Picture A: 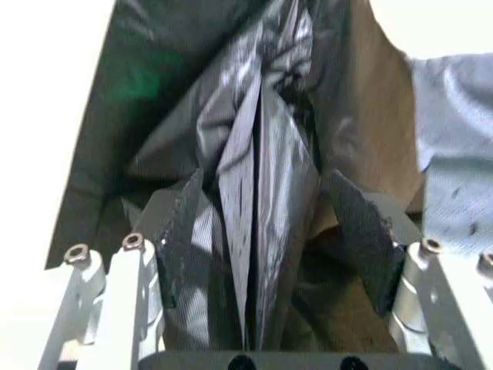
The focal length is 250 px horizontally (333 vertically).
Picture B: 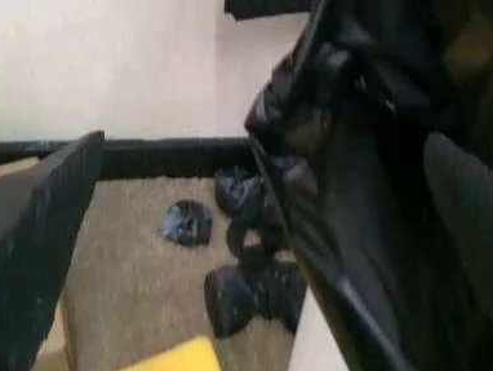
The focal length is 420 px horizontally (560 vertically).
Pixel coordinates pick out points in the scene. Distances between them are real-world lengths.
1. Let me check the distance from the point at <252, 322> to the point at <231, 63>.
22.2cm or so.
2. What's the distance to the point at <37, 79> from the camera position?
Estimated at 44.7cm.
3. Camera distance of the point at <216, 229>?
Depth: 53.9cm.
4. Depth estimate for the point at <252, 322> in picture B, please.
Estimated at 47.3cm.
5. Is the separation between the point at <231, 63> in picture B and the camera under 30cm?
No
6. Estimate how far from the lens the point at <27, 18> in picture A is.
Around 19.5cm.
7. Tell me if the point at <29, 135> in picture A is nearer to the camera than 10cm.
No
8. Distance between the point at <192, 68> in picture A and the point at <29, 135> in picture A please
About 16.5cm, straight-line.
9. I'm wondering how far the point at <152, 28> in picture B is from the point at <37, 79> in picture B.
approx 13.6cm
